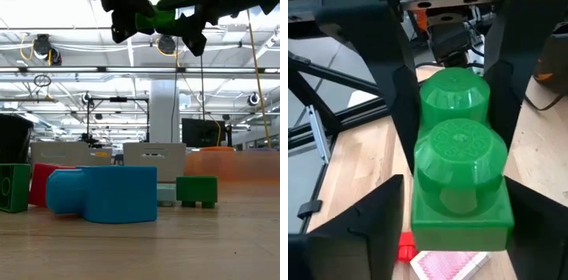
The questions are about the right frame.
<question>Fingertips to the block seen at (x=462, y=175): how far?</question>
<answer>approx. 1.7 inches</answer>
